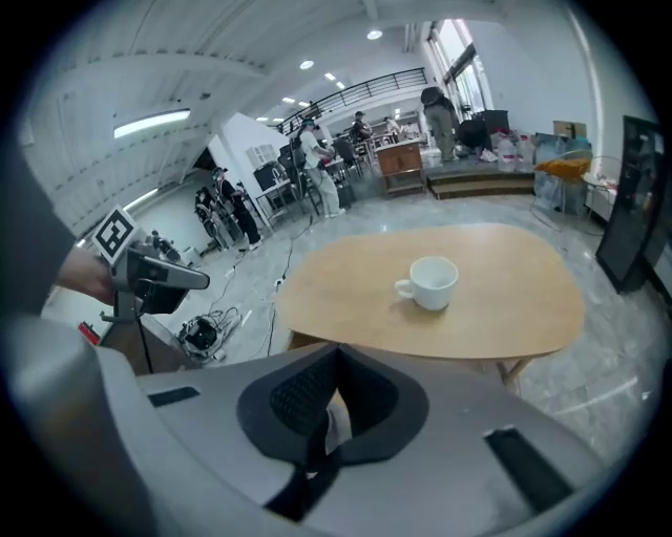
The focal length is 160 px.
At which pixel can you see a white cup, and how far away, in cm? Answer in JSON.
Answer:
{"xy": [431, 280], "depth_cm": 34.8}

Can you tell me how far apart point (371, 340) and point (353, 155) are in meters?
3.206

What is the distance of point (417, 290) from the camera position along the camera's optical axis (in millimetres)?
317

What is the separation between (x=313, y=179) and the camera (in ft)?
7.436

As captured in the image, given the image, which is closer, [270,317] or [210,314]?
[270,317]

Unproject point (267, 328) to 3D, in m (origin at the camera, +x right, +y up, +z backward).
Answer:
(-0.533, -0.529, -1.121)

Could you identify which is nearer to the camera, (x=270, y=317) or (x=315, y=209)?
(x=270, y=317)

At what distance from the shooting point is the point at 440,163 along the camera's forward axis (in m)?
2.385

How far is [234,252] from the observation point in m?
3.155

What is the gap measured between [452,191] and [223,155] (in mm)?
4866

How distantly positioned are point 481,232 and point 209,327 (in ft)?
6.569

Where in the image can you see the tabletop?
(505,305)

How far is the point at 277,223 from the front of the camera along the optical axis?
3619 mm

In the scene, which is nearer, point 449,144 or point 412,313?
point 412,313

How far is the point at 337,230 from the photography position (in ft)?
6.821

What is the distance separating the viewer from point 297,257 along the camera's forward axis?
1858mm

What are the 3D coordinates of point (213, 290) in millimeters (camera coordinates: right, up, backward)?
(-1879, -444, -2060)

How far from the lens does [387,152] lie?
1877mm

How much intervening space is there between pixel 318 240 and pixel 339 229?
32.1cm
